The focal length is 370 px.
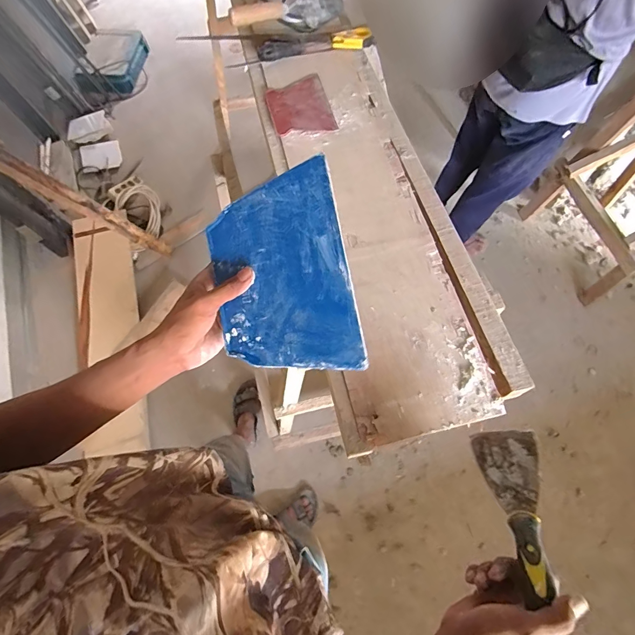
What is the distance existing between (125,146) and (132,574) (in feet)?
7.631

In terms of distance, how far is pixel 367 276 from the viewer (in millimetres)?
599

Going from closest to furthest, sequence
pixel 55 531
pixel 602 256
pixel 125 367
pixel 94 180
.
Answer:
pixel 55 531 → pixel 125 367 → pixel 602 256 → pixel 94 180

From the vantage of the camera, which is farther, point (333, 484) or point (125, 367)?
point (333, 484)

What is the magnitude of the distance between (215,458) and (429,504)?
1187mm

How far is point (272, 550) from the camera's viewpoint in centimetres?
42.3

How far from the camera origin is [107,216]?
1.496 meters

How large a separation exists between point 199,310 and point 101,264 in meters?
1.658

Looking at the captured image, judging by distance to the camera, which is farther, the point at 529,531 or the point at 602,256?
the point at 602,256

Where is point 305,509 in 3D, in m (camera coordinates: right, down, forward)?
(-0.042, 0.667, 1.300)

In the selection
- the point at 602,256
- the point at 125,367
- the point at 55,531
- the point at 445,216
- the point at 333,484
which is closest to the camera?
the point at 55,531

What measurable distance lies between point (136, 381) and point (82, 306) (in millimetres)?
1658

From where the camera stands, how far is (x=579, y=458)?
4.871 feet

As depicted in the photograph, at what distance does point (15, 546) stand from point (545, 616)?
0.419 metres

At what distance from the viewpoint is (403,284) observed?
23.43 inches

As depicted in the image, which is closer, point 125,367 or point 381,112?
point 125,367

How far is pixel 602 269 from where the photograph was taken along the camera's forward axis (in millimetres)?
1727

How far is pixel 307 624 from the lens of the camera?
15.79 inches

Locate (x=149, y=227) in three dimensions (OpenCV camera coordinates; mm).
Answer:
(-798, -429, 1782)

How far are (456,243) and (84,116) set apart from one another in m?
2.392

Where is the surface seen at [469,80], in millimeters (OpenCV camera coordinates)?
(940, -1463, 2315)

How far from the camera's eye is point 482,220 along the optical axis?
4.912ft

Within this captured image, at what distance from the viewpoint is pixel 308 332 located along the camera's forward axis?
37.9 cm
